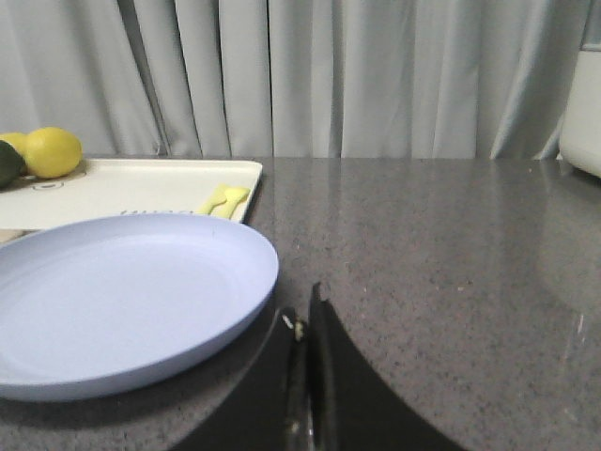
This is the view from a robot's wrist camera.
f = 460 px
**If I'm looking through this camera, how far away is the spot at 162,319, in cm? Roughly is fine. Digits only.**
32

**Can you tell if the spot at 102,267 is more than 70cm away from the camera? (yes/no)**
No.

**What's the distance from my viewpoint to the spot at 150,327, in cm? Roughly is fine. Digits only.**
31

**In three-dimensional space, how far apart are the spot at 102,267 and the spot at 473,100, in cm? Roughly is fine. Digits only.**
58

